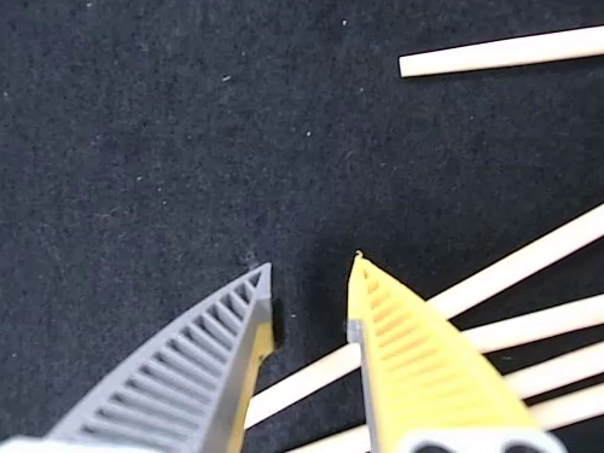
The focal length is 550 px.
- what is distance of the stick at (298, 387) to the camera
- About 13.8 centimeters.
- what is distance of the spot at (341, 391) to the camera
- About 13.6 centimeters.
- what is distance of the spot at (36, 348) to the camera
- About 15.1 centimeters.
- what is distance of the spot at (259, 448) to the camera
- About 14.2 centimeters.
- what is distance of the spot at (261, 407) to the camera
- About 14.0 centimeters.
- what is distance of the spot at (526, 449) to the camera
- About 7.6 centimeters.
